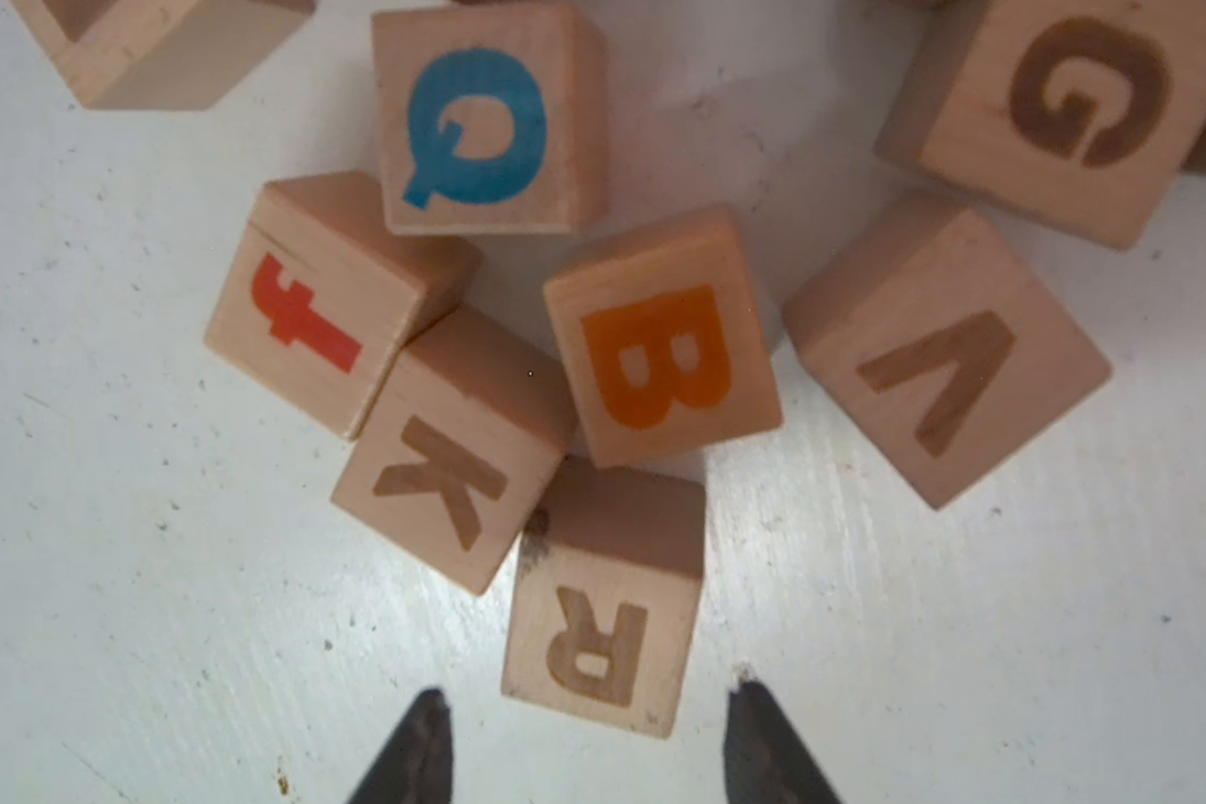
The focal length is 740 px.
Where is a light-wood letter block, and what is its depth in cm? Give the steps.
Position in the image: (336, 291)
Edge pixels: (245, 232), (408, 342)
Span in the image = √((408 - 245)² + (342 - 232)²) = 197 px
Real span ≈ 3.1 cm
Depth = focal length × real span / span in the image = 740 × 3.1 / 197 = 11.6 cm
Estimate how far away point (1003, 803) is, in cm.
15.0
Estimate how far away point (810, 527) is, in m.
0.145
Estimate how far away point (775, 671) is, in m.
0.152
